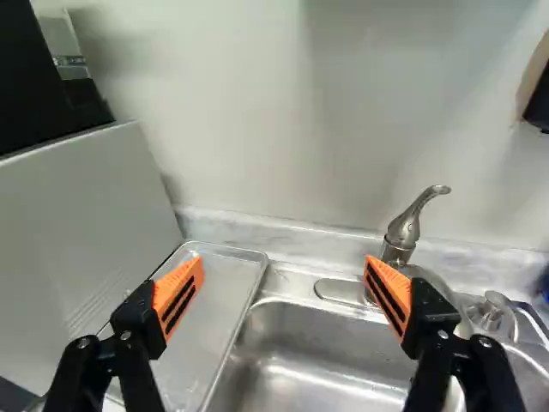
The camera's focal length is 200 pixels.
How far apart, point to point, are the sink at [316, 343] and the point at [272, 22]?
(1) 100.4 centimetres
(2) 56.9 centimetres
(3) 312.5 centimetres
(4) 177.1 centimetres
2

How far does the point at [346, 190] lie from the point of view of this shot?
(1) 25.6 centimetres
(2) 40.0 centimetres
2

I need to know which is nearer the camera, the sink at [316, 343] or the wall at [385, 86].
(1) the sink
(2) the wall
2

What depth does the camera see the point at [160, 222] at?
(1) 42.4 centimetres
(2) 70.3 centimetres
1

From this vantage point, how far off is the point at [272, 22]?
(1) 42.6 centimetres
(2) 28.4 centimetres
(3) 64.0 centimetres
2

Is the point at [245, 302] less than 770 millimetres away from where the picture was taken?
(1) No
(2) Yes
2

